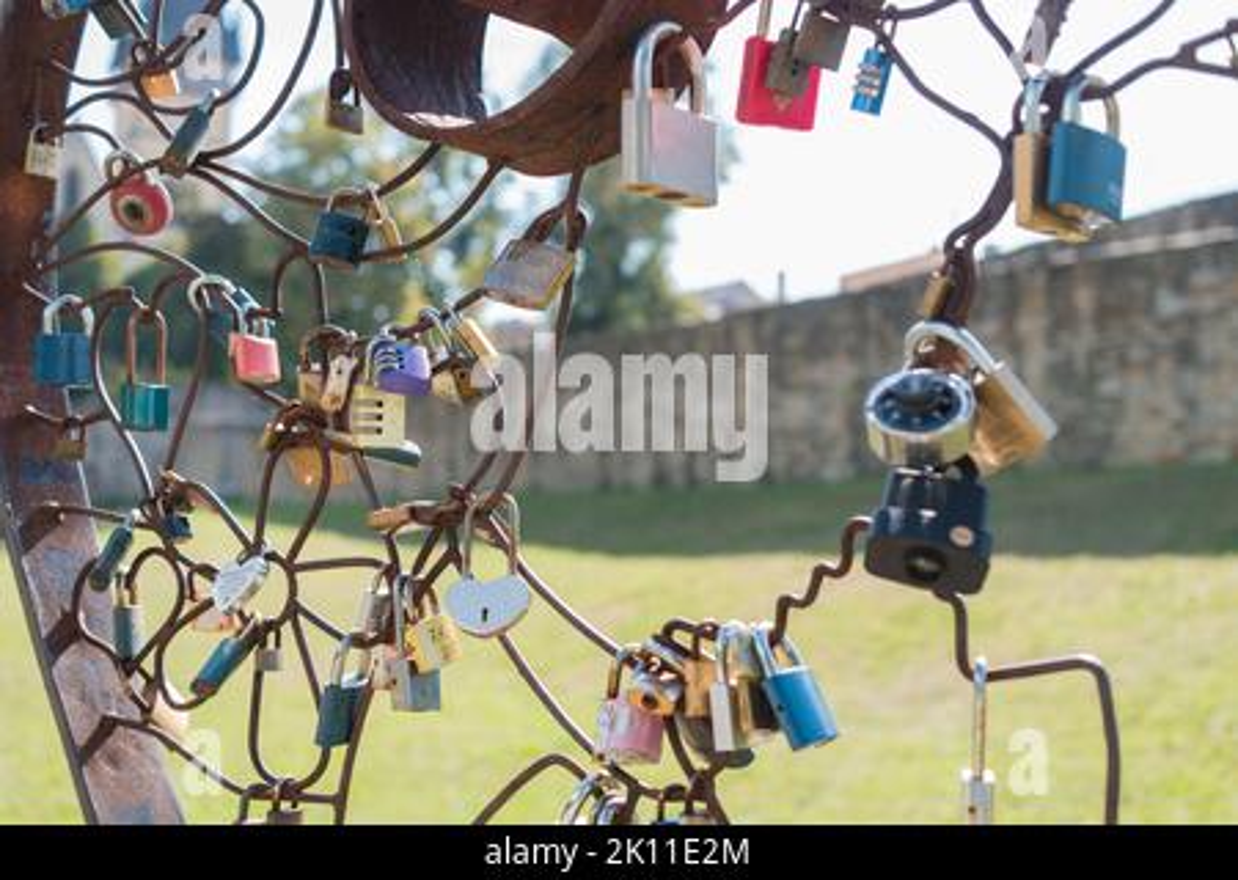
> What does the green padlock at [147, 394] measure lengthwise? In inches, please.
Approximately 3.0 inches
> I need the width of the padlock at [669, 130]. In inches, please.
Approximately 1.7 inches
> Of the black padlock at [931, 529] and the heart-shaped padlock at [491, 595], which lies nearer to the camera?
The black padlock
